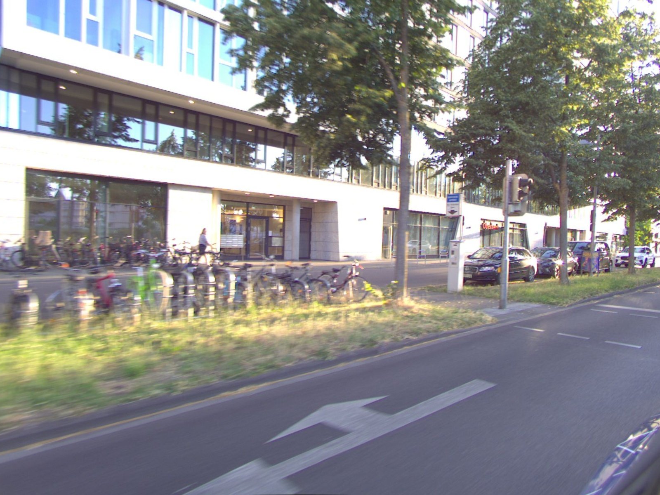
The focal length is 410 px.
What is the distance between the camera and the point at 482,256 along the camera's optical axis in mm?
16412

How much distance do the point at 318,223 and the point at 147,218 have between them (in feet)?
34.7

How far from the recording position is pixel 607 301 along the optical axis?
11.8 meters

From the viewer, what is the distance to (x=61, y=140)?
591 inches

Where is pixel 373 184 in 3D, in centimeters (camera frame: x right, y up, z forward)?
(287, 414, 2797)

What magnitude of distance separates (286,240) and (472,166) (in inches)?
547

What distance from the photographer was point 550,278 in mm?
17288

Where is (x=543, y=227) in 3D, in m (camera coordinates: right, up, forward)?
(23.90, 2.24, 47.94)

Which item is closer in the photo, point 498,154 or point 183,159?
point 498,154

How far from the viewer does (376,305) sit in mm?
8614

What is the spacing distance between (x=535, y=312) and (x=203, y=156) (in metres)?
16.3

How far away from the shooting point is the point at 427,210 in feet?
106

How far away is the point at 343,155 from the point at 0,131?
12.6 metres

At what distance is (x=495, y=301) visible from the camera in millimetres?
11084

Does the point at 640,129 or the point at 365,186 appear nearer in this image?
the point at 640,129

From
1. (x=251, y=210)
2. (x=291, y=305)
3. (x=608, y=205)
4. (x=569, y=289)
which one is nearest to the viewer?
(x=291, y=305)

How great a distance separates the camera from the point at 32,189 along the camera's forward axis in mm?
14836

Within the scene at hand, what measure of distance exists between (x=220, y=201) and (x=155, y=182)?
140 inches

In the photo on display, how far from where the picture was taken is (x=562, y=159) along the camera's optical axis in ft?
53.0

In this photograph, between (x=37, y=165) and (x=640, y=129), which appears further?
(x=640, y=129)

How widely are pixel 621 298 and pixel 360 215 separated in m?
16.0

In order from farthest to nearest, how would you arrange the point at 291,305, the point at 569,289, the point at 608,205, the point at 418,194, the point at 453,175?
the point at 418,194 → the point at 608,205 → the point at 453,175 → the point at 569,289 → the point at 291,305

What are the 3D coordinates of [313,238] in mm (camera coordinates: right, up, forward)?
(-1149, 579, 27145)
